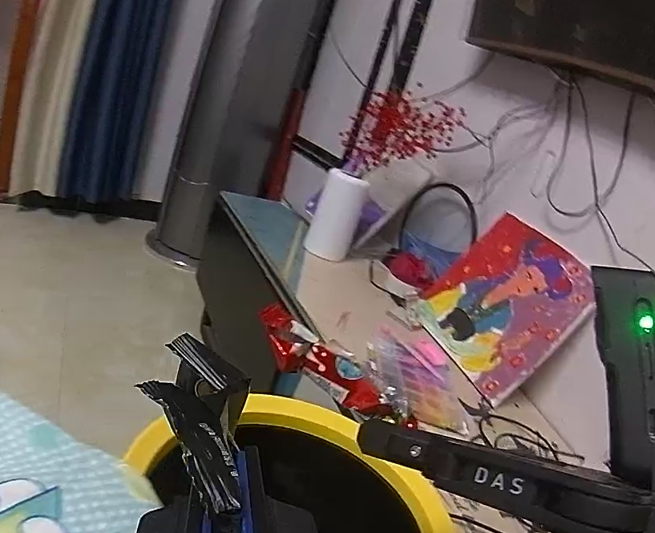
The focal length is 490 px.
Question: Depth order question: does point x=573, y=60 come after point x=354, y=495 going away from the camera?
A. Yes
B. No
Answer: A

Question: How far apart, point to point, are point x=430, y=27 and point x=449, y=116?
A. 51 inches
B. 85 inches
C. 30 inches
D. 18 inches
Answer: D

Question: So how far away from us is point x=146, y=117 in this picture?
A. 76 inches
B. 24 inches
C. 134 inches
D. 43 inches
Answer: A

Question: I'd like the distance from the camera to point x=373, y=292.
A. 6 inches
B. 41 inches
C. 11 inches
D. 21 inches
Answer: B

Question: Estimate the distance from the camera to point x=430, y=27.
A. 51 inches
B. 74 inches
C. 35 inches
Answer: A

Question: What's the range from the camera to point x=391, y=472?
A. 10 inches
B. 16 inches
Answer: B

